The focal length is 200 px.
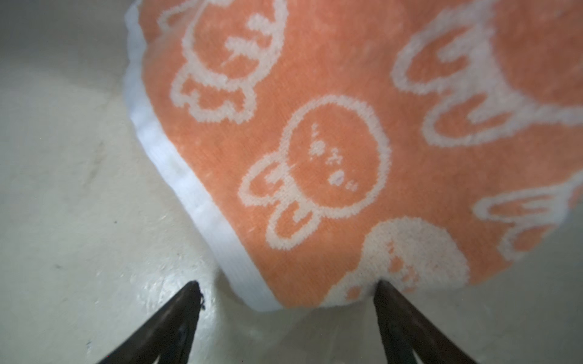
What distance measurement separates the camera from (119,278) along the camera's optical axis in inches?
4.36

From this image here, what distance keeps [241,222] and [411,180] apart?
2.89 inches

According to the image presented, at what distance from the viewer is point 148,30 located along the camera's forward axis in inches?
4.64

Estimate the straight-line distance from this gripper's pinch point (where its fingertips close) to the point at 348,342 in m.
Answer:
0.041

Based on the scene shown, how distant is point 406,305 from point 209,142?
0.319 ft

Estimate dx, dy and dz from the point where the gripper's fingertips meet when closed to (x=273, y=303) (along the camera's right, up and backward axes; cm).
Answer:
(-0.6, -0.1, 0.4)

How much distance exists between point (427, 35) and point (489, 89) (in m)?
0.025

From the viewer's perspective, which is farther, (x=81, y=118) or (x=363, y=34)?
(x=81, y=118)

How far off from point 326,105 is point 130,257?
0.412 feet

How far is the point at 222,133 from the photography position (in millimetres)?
85

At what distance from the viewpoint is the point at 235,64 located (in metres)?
0.080

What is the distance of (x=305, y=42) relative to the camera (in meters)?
0.077

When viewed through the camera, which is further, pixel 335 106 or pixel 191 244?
pixel 191 244

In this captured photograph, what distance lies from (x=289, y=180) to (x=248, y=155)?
20mm

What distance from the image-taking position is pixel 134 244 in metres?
0.113

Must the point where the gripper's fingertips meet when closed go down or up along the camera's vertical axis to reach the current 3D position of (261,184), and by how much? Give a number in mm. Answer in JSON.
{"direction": "up", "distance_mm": 48}

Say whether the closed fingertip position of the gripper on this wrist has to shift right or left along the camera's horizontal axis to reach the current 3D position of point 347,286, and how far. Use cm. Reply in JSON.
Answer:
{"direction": "right", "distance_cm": 2.7}

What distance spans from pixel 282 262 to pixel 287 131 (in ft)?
0.172

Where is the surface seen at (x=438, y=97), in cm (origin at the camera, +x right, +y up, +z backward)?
(5.2, 2.7, -7.1)

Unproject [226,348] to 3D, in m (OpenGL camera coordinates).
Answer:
(-0.031, -0.081, -0.104)

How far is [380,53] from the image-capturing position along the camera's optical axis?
0.236 feet

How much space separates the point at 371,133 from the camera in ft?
0.267

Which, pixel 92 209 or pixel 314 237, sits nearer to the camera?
pixel 314 237

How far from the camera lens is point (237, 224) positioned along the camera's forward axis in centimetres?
8.9

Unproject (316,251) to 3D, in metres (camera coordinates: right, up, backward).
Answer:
(0.012, -0.030, -0.090)
